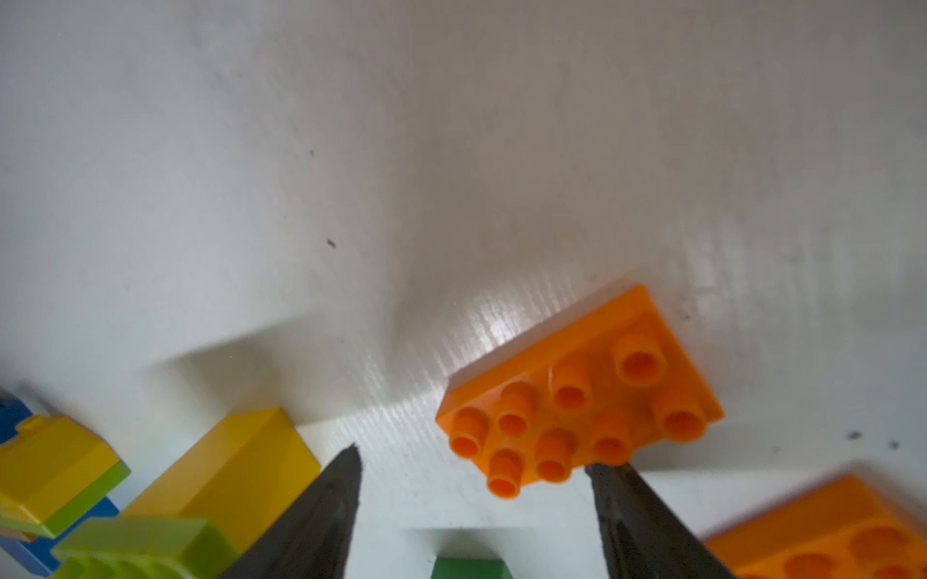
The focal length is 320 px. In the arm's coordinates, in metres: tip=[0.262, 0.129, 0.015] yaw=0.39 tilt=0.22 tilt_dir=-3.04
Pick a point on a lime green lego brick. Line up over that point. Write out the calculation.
Lime green lego brick: pixel (111, 547)
Going straight down, the gripper lands at: (470, 469)
Offset right in the picture ≈ -0.090 m
Offset up in the picture ≈ -0.011 m
Picture right, in the arm's axes = (cos(yaw), sin(yaw)) = (cos(0.39), sin(0.39)) = (0.925, 0.380)
Picture up, in the arm's axes = (-sin(yaw), cos(yaw)) = (-0.380, 0.925)
Move = offset right * picture right + offset up * picture up = -0.090 * (0.925, 0.380) + (-0.011) * (-0.380, 0.925) = (-0.079, -0.044) m
New position = tip + move = (0.262, 0.129) + (-0.079, -0.044) = (0.183, 0.085) m
Length of the move = sqrt((-0.079)^2 + (-0.044)^2) = 0.090 m
Lined up already (within 0.02 m)? 0.090 >= 0.02, so no
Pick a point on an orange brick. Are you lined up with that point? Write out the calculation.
Orange brick: pixel (603, 391)
Going straight down, the gripper lands at: (470, 469)
Offset right in the picture ≈ 0.032 m
Offset up in the picture ≈ 0.033 m
Picture right, in the arm's axes = (cos(yaw), sin(yaw)) = (cos(0.39), sin(0.39)) = (0.925, 0.380)
Picture up, in the arm's axes = (-sin(yaw), cos(yaw)) = (-0.380, 0.925)
Move = offset right * picture right + offset up * picture up = 0.032 * (0.925, 0.380) + 0.033 * (-0.380, 0.925) = (0.017, 0.043) m
New position = tip + move = (0.262, 0.129) + (0.017, 0.043) = (0.279, 0.172) m
Length of the move = sqrt(0.017^2 + 0.043^2) = 0.046 m
Lined up (within 0.02 m)? 0.046 >= 0.02, so no
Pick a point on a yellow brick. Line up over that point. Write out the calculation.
Yellow brick: pixel (249, 467)
Going straight down, the gripper lands at: (470, 469)
Offset right in the picture ≈ -0.072 m
Offset up in the picture ≈ -0.010 m
Picture right, in the arm's axes = (cos(yaw), sin(yaw)) = (cos(0.39), sin(0.39)) = (0.925, 0.380)
Picture up, in the arm's axes = (-sin(yaw), cos(yaw)) = (-0.380, 0.925)
Move = offset right * picture right + offset up * picture up = -0.072 * (0.925, 0.380) + (-0.010) * (-0.380, 0.925) = (-0.063, -0.037) m
New position = tip + move = (0.262, 0.129) + (-0.063, -0.037) = (0.199, 0.092) m
Length of the move = sqrt((-0.063)^2 + (-0.037)^2) = 0.073 m
Lined up already (within 0.02 m)? 0.073 >= 0.02, so no
